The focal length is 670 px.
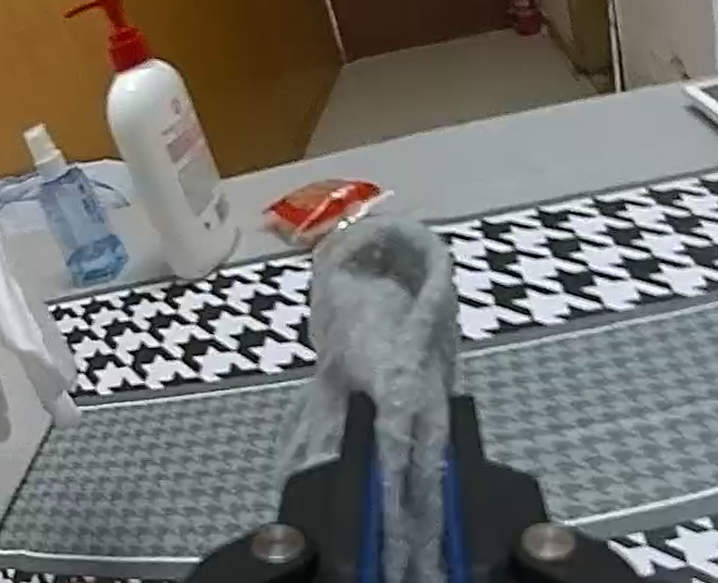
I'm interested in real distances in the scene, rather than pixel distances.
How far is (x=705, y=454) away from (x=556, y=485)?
0.191ft

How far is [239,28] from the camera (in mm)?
2176

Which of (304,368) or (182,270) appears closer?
(304,368)

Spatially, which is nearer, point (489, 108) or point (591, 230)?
point (591, 230)

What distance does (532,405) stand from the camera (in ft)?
0.891

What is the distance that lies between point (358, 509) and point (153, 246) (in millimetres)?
460

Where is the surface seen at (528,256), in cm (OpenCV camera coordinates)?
(9.4, -1.9, 36.2)

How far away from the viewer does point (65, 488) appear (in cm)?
30.6

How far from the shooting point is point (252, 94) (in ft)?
7.284

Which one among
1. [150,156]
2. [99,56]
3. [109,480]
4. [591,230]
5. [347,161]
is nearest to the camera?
[109,480]

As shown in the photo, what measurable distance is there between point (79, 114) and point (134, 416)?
135.6cm

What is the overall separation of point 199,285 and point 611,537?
31.6 cm

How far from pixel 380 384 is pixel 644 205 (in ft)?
1.027

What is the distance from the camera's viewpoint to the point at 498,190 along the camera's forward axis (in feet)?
1.417

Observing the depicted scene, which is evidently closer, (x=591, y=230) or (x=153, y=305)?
(x=591, y=230)

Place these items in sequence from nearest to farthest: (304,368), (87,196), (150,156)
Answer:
(304,368) < (150,156) < (87,196)

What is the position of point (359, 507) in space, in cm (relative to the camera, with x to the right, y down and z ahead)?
(0.0, 3.0, 8.8)

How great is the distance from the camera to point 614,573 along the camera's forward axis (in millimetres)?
72

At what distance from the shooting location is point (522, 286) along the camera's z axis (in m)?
0.340

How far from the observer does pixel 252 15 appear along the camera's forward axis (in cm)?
233.6

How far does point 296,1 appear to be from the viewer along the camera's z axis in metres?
2.973

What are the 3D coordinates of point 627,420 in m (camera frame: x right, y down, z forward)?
(0.106, 0.053, 0.247)

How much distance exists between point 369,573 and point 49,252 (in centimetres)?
58.1
